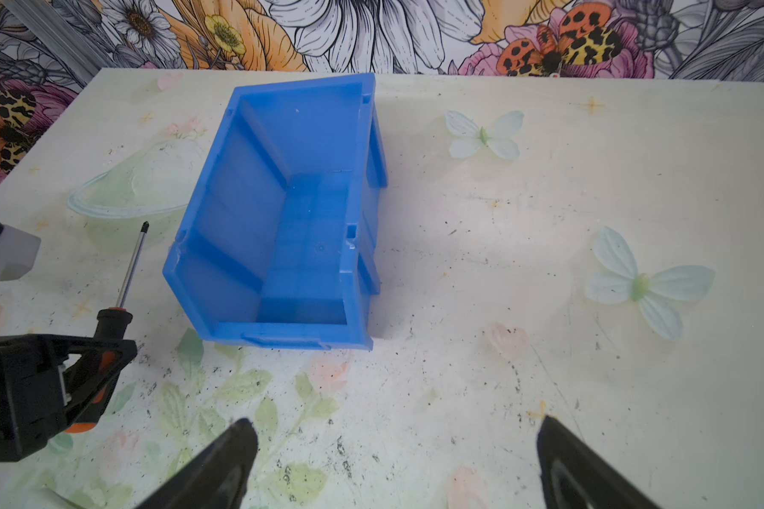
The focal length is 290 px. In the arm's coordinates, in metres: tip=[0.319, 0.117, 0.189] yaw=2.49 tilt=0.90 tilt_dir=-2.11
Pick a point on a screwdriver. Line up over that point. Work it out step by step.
Screwdriver: at (114, 318)
Where the gripper would land: (422, 417)
Gap right in the picture: about -0.280 m
Gap up in the picture: about 0.081 m
Picture right, in the arm's axes = (cos(yaw), sin(yaw)) = (cos(2.49), sin(2.49)) = (-0.795, 0.606)
Picture up, in the arm's axes = (-sin(yaw), cos(yaw)) = (-0.606, -0.795)
Move = gap right * picture right + gap up * picture up = -0.280 * (-0.795, 0.606) + 0.081 * (-0.606, -0.795) = (0.174, -0.234) m
Target = tip + move = (0.319, 0.117) + (0.174, -0.234) = (0.493, -0.117) m
Length of the move = sqrt(0.174^2 + (-0.234)^2) = 0.292 m
Lined up already (within 0.02 m)? 0.292 >= 0.02, so no
